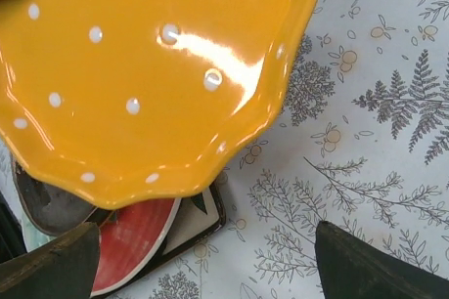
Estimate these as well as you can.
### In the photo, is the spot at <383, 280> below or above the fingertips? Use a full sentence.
In the photo, the spot at <383, 280> is below the fingertips.

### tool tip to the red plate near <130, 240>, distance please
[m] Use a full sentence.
From the fingertips, the distance to the red plate near <130, 240> comes to 0.185 m.

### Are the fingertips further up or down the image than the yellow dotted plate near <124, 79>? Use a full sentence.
In the image, the fingertips appear further down.

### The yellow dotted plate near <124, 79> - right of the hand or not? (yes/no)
no

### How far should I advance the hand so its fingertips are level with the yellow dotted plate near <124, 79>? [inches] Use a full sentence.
Depth-wise, along the approach, the yellow dotted plate near <124, 79> lies in front of the fingers by 3.2 in.

